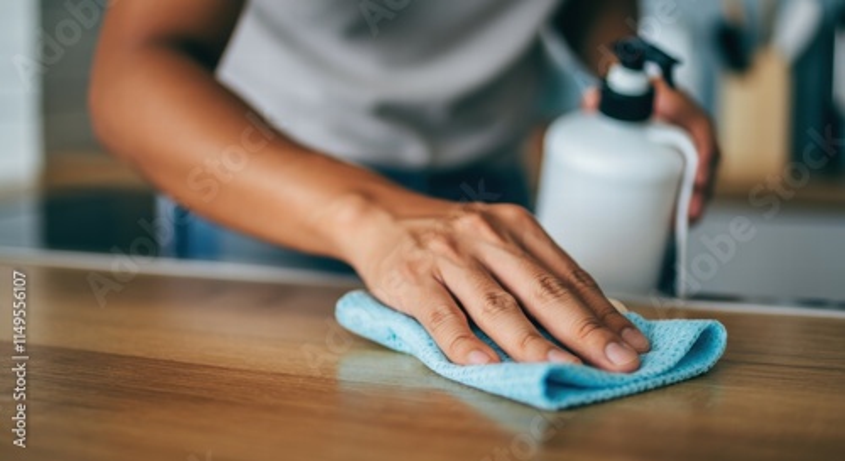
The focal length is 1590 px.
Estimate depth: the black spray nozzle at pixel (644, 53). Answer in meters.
1.048 meters.
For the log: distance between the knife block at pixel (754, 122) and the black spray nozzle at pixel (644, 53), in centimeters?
112.8 centimeters.
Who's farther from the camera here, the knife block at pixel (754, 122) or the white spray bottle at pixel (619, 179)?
The knife block.
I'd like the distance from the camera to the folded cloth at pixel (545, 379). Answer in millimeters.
834 millimeters.
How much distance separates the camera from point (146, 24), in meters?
1.167 meters.
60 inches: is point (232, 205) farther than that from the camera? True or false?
False.
